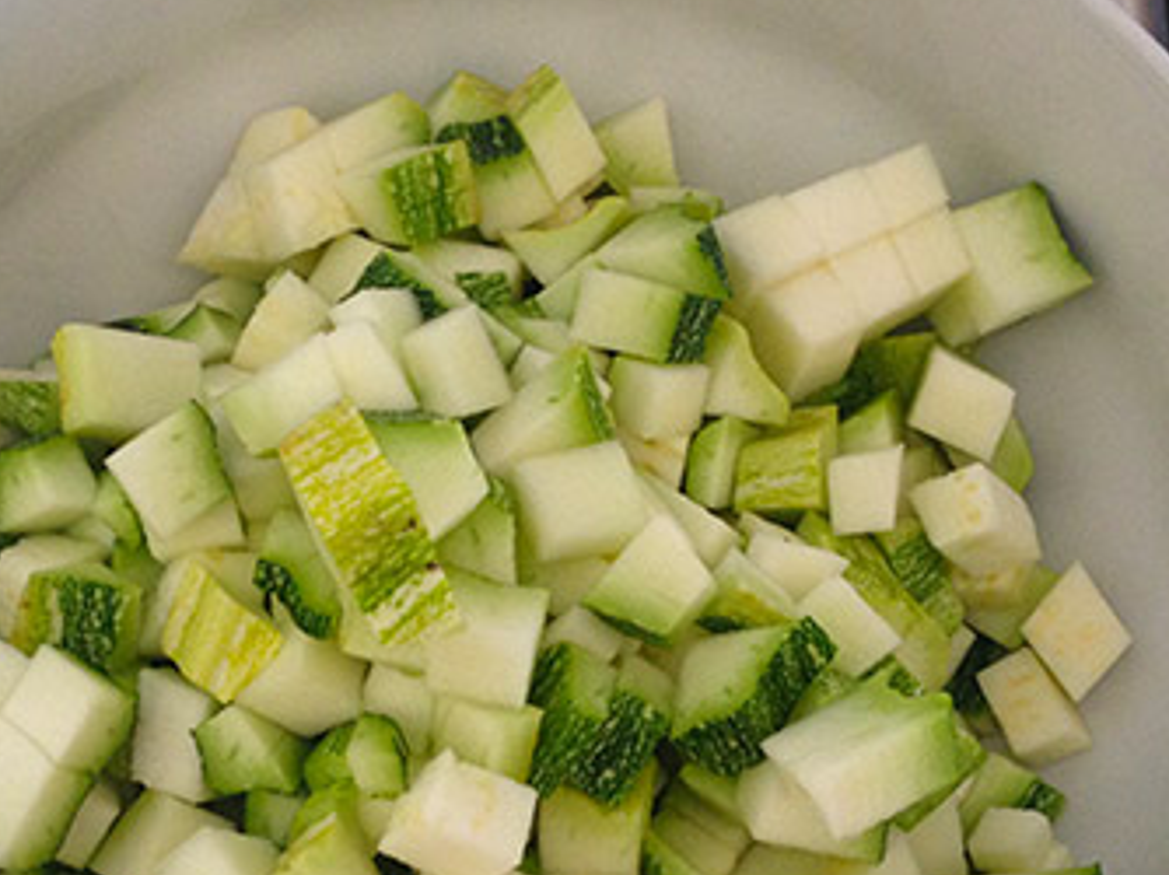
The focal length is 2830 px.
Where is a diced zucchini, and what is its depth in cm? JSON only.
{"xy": [369, 526], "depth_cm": 38.5}
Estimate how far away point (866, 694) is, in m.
0.397
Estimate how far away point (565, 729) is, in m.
0.392
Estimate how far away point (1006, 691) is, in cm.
42.9
